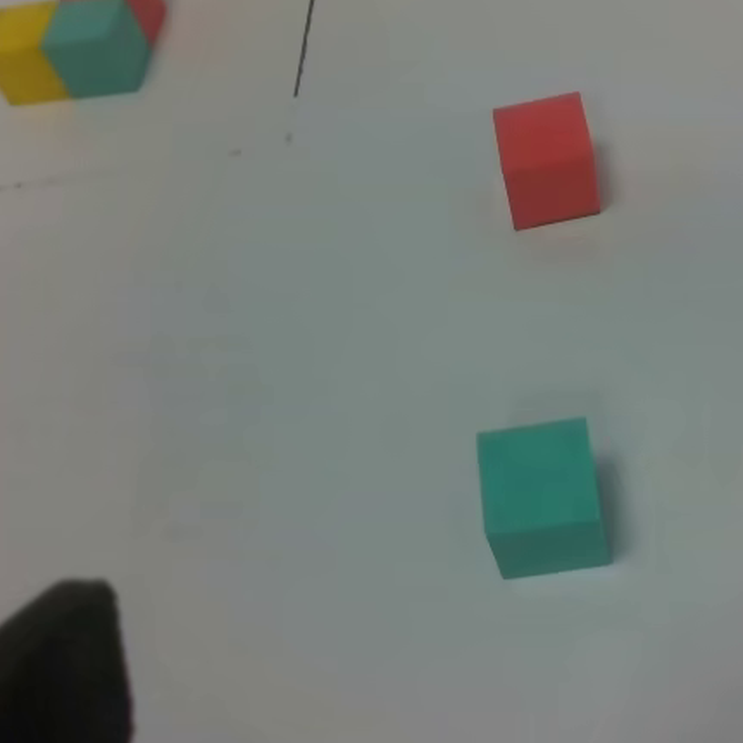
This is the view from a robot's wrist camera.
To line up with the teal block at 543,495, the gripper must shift right.
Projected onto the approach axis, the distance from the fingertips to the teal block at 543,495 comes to 8 inches.
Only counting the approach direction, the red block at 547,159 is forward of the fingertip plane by 14 inches.
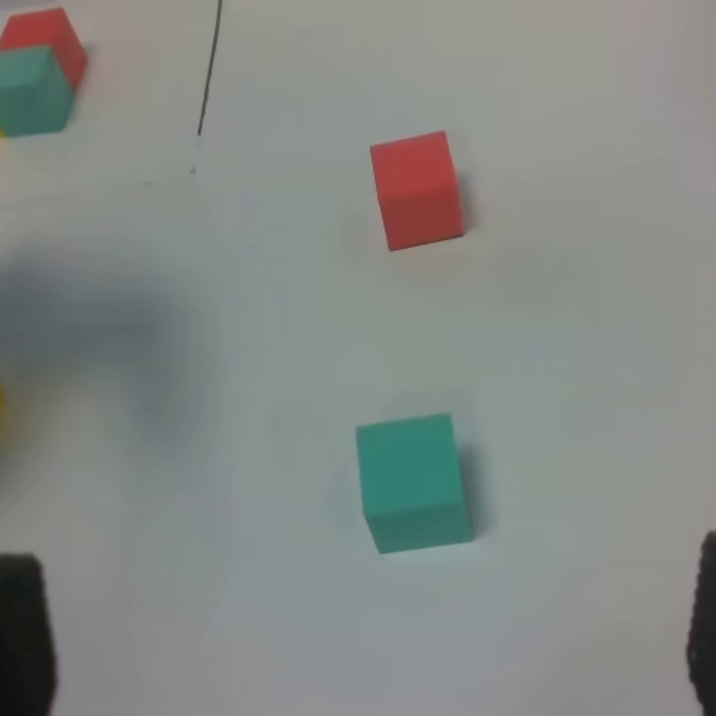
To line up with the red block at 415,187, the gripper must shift right.
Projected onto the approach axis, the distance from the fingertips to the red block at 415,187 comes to 14 inches.
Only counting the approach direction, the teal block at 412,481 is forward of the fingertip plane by 8 inches.
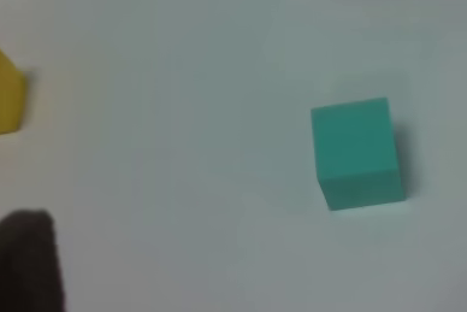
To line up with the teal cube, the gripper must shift right.
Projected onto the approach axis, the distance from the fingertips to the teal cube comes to 8 inches.
